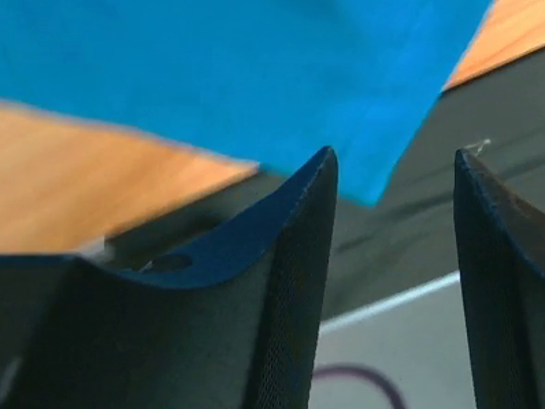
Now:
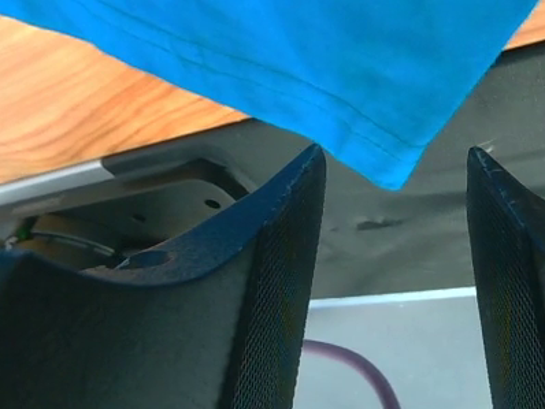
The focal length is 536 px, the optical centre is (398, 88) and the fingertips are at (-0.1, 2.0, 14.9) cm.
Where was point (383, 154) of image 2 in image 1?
[364, 176]
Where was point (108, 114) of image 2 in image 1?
[121, 190]
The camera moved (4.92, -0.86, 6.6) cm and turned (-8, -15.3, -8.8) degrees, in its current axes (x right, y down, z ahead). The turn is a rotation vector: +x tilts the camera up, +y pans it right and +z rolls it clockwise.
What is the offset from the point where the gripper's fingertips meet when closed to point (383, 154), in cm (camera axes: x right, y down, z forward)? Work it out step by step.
In image 1: (364, 176)
Lens distortion: small
Corrected for the turn = (364, 176) rotated by (8, 15.3, 8.8) degrees = (500, 106)
Shift in x = 500 - 383 = 117 px
Pixels from centre = 500 - 398 = 102 px
Depth = (focal length · move right - pixels from centre · move ahead) / shift = (536 · 4.92 - 102 · 6.6) / 117 = (2637.12 - 673.2) / 117 = 1963.92 / 117 = 16.8 cm
Right of the camera = (x - centre x) · depth / focal length = (383 - 398) · 16.8 / 536 = -0.5 cm
Down from the camera = (y - centre y) · depth / focal length = (154 - 88) · 16.8 / 536 = 2.1 cm
From the fingertips = (right, down, depth) - fingertips = (-0.5, 2.1, 16.8) - (-0.1, 2.0, 14.9) = (-0.4, 0.1, 1.9) cm
Between the fingers? maybe
